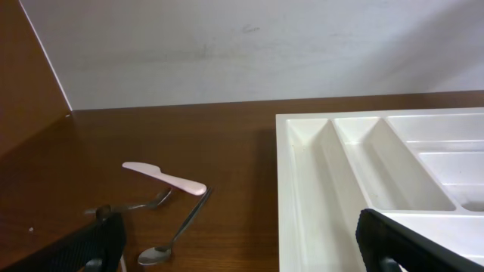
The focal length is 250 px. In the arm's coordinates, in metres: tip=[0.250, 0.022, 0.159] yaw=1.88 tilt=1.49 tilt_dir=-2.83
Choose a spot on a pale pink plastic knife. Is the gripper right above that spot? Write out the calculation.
Pale pink plastic knife: at (190, 186)
Where the gripper would land: below the image
Gap right in the image: about -0.089 m
Gap up in the image: about 0.211 m
Image right, in the arm's axes = (cos(yaw), sin(yaw)) = (cos(1.88), sin(1.88)) = (-0.304, 0.953)
Image up, in the arm's axes = (-sin(yaw), cos(yaw)) = (-0.953, -0.304)
Move = gap right * image right + gap up * image up = -0.089 * (-0.304, 0.953) + 0.211 * (-0.953, -0.304) = (-0.174, -0.149) m
New position = tip + move = (0.250, 0.022) + (-0.174, -0.149) = (0.076, -0.127) m
Length of the move = sqrt((-0.174)^2 + (-0.149)^2) = 0.229 m
Lined up (within 0.02 m)? 0.229 >= 0.02, so no
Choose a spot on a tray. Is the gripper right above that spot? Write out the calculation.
Tray: at (392, 162)
Where the gripper would land: below the image
Gap right in the image: about 0.204 m
Gap up in the image: about 0.218 m
Image right, in the arm's axes = (cos(yaw), sin(yaw)) = (cos(1.88), sin(1.88)) = (-0.304, 0.953)
Image up, in the arm's axes = (-sin(yaw), cos(yaw)) = (-0.953, -0.304)
Move = gap right * image right + gap up * image up = 0.204 * (-0.304, 0.953) + 0.218 * (-0.953, -0.304) = (-0.270, 0.128) m
New position = tip + move = (0.250, 0.022) + (-0.270, 0.128) = (-0.020, 0.150) m
Length of the move = sqrt((-0.270)^2 + 0.128^2) = 0.299 m
Lined up (within 0.02 m)? 0.299 >= 0.02, so no
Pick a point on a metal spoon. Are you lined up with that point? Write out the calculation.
Metal spoon: at (156, 254)
Where the gripper would land: below the image
Gap right in the image: about -0.108 m
Gap up in the image: about 0.100 m
Image right, in the arm's axes = (cos(yaw), sin(yaw)) = (cos(1.88), sin(1.88)) = (-0.304, 0.953)
Image up, in the arm's axes = (-sin(yaw), cos(yaw)) = (-0.953, -0.304)
Move = gap right * image right + gap up * image up = -0.108 * (-0.304, 0.953) + 0.100 * (-0.953, -0.304) = (-0.062, -0.133) m
New position = tip + move = (0.250, 0.022) + (-0.062, -0.133) = (0.188, -0.111) m
Length of the move = sqrt((-0.062)^2 + (-0.133)^2) = 0.147 m
Lined up (within 0.02 m)? 0.147 >= 0.02, so no
